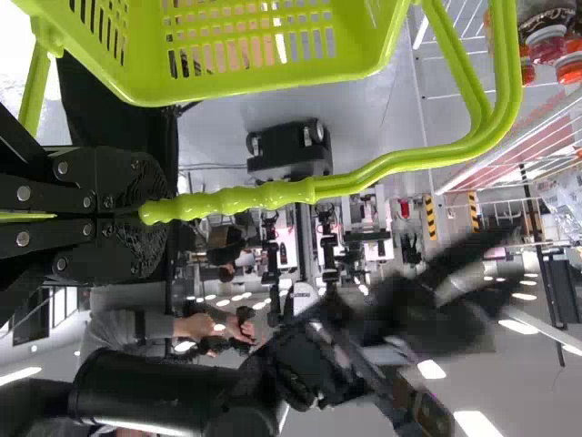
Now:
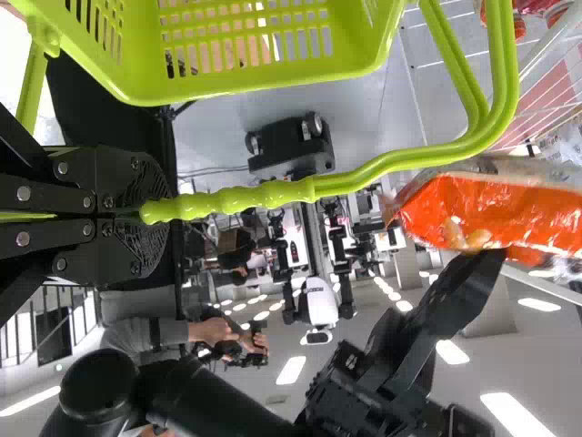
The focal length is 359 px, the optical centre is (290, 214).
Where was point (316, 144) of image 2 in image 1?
[317, 150]
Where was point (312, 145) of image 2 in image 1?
[312, 151]
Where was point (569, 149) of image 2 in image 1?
[566, 196]
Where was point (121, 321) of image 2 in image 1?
[107, 313]
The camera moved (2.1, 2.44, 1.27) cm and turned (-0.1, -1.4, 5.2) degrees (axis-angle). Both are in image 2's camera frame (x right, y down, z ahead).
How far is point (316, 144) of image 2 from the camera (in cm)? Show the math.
Match in image 1: (317, 150)
Lens distortion: small
Corrected for the turn = (317, 150) rotated by (0.1, 1.4, -5.2) degrees = (320, 147)
Shift in x = 320 - 316 = 4 px, too small to triangulate
Depth by eye ≈ 232.6 cm
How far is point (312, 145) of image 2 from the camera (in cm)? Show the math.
Match in image 1: (312, 151)
Lens distortion: small
Corrected for the turn = (312, 151) rotated by (0.1, 1.4, -5.2) degrees = (315, 148)
Shift in x = 315 - 312 = 3 px, too small to triangulate
Depth by eye ≈ 233.5 cm
